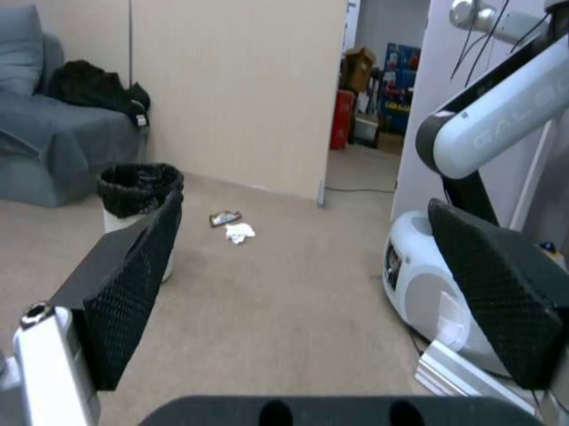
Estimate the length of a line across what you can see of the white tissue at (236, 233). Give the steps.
Actual size ≈ 14.0 cm
Opposite edges: (225, 235), (254, 232)
Size in the image = √((254 - 225)² + (235 - 232)²) = 29 px
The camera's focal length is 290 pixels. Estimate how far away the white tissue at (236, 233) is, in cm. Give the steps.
Depth = focal length · actual size / size in the image = 290 · 14.0 / 29 = 140.0 cm
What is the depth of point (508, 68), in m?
0.900
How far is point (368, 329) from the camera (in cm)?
92.7
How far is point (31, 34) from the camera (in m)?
1.633
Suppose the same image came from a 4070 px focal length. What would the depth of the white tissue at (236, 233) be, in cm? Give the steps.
Depth = focal length · actual size / size in the image = 4070 · 14.0 / 29 = 1964.8 cm
